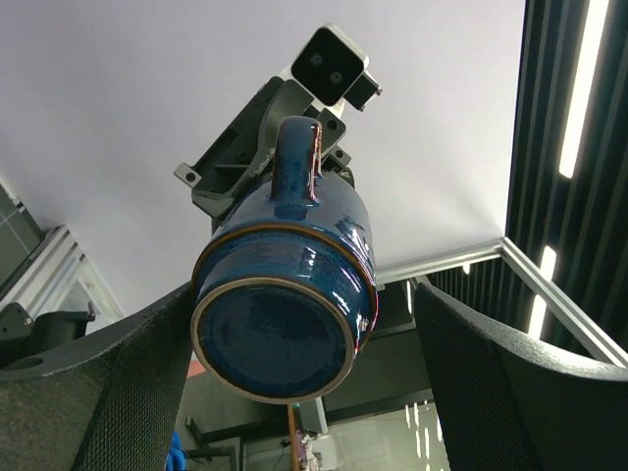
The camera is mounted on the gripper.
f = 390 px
So which is further, the point at 507,317 or the point at 384,160? The point at 507,317.
Checking: how far is the point at 297,156 from my camera right now? A rough figure will do. About 0.13 m.
From the camera, how far is the point at 591,61? A rough figure will do. About 1.89 m.
Camera-to-point at 189,217 range? A rough figure will do. About 0.78 m.
What depth would a depth sensor at the camera report for the point at 251,287? A rough figure will do. About 0.11 m.
